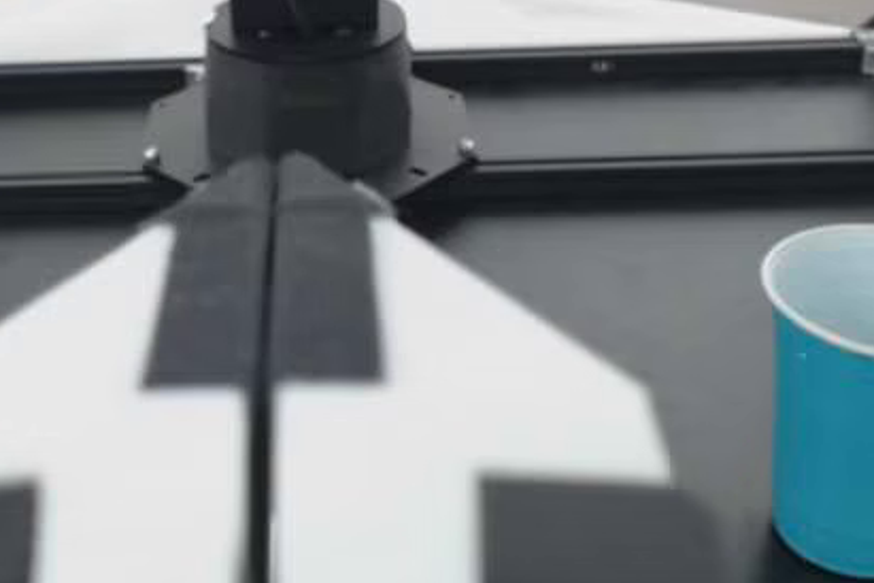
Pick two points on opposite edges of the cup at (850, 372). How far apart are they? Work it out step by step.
Actual span ≈ 14.1 cm
Edges: (850, 224), (850, 577)
Span in the image = 577 − 224 = 353 px
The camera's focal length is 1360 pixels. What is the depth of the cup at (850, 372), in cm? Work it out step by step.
Depth = focal length × actual span / span in the image = 1360 × 14.1 / 353 = 54.3 cm
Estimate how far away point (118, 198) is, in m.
0.83
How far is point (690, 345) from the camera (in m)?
0.68
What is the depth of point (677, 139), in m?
0.89
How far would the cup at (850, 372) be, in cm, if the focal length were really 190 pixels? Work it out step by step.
Depth = focal length × actual span / span in the image = 190 × 14.1 / 353 = 7.6 cm
